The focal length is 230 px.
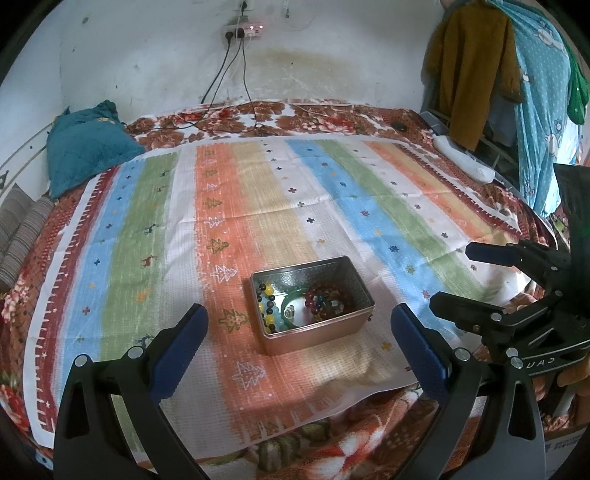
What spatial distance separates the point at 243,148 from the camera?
27.14 inches

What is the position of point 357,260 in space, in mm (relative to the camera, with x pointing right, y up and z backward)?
(106, -31, -401)

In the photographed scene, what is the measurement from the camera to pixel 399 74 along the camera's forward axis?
0.984 meters

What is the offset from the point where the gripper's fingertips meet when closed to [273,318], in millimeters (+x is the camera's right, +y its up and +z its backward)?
(-36, -71, -180)

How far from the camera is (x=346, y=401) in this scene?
18.3 centimetres

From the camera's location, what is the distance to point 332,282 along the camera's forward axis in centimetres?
34.7

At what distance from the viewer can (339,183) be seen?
59.0 centimetres

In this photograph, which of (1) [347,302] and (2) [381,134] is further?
(2) [381,134]

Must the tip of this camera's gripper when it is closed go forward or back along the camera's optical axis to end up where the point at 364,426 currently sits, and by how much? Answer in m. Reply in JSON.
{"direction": "forward", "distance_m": 0.020}

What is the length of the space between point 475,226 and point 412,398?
61.0 cm

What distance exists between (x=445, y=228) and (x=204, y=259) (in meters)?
0.577

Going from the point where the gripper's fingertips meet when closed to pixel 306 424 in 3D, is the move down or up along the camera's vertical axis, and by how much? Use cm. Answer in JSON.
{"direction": "down", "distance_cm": 13.2}

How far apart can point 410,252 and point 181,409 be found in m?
0.483

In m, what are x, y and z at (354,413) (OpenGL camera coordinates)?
(0.056, -0.174, -0.180)

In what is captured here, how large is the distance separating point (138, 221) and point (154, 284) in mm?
195

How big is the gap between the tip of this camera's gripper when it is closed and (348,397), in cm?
14.7

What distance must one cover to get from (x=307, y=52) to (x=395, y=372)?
4.082ft

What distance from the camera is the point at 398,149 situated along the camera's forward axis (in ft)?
2.932

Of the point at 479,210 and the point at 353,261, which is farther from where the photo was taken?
the point at 479,210

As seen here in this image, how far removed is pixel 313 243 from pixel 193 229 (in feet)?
0.785

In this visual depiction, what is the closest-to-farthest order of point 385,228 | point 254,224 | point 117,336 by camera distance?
point 117,336
point 254,224
point 385,228

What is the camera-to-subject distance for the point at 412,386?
18.2 cm

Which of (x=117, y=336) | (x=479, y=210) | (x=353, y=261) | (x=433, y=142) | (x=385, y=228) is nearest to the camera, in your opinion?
(x=117, y=336)

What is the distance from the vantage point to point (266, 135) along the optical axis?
800mm

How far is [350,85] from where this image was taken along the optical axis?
1.001m

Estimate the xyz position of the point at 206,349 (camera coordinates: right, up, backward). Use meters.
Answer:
(-0.121, -0.137, -0.256)

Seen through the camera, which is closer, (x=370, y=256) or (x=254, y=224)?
(x=370, y=256)
